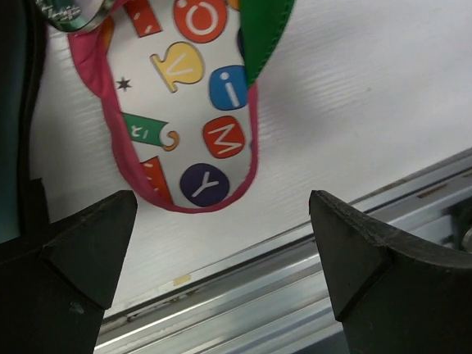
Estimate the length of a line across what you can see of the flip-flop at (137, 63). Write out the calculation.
True size ≈ 8.7 cm
Edges: (70, 48), (256, 90)
Size in the image = √((256 − 70)² + (90 − 48)²) = 191 px
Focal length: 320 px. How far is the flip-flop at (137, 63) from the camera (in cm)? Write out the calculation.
Depth = focal length × true size ÷ size in the image = 320 × 8.7 ÷ 191 = 14.6 cm
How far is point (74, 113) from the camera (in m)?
0.184
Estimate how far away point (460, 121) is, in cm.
24.3
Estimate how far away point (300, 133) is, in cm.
21.8
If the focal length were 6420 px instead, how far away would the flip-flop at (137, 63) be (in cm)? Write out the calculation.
Depth = focal length × true size ÷ size in the image = 6420 × 8.7 ÷ 191 = 292.4 cm
